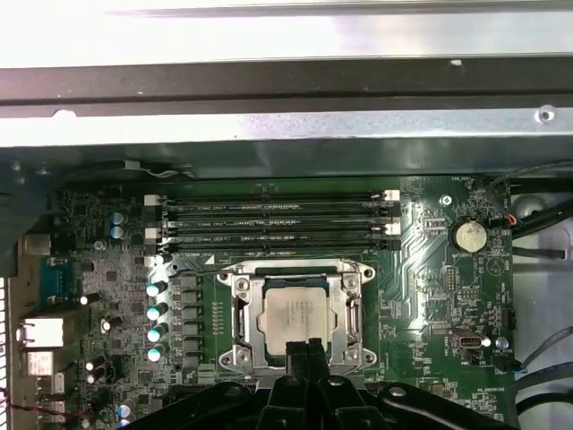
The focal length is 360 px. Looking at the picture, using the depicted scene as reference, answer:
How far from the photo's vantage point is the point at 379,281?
232mm

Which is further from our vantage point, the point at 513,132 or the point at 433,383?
the point at 433,383

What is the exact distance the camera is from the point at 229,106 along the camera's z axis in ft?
0.28

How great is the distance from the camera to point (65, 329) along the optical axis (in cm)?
20.8

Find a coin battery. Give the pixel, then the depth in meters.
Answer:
[467, 235], 0.226 meters

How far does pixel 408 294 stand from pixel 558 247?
11.6 centimetres

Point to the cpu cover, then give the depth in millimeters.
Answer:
(235, 309), 226 millimeters

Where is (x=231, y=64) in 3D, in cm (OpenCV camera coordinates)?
(-1.2, -3.6, 8.3)

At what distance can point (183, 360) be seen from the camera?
226mm

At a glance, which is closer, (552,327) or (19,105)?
(19,105)

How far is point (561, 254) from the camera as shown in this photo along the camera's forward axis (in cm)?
24.6

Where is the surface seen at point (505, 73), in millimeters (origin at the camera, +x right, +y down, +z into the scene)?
(52, -34, 82)

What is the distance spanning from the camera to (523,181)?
248 mm

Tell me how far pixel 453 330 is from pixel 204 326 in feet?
0.54

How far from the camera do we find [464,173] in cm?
22.9

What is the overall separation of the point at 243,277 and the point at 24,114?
0.16m

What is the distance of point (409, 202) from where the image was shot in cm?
23.3

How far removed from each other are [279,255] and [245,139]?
0.506ft

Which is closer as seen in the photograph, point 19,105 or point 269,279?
point 19,105
